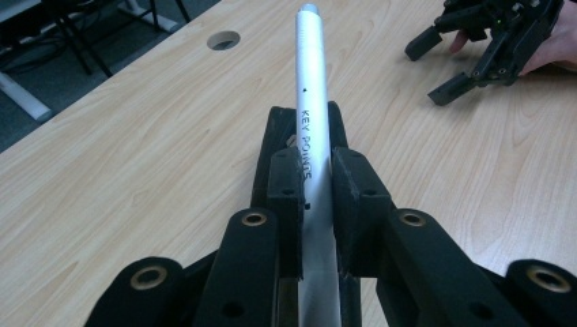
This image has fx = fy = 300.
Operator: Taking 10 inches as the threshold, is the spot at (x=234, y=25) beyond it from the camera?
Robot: yes
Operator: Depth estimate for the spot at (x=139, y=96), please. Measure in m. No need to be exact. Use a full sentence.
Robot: From where the picture was taken, the spot at (x=139, y=96) is about 0.38 meters away.
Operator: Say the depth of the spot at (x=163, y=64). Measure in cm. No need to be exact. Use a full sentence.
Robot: Relative to the camera, the spot at (x=163, y=64) sits at a depth of 41 centimeters.
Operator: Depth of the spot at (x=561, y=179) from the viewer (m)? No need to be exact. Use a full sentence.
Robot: Measured from the camera, the spot at (x=561, y=179) is 0.27 meters away.
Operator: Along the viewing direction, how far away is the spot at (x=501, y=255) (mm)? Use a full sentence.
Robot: From the lens, the spot at (x=501, y=255) is about 233 millimeters away.
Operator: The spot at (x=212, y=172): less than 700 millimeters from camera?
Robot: yes
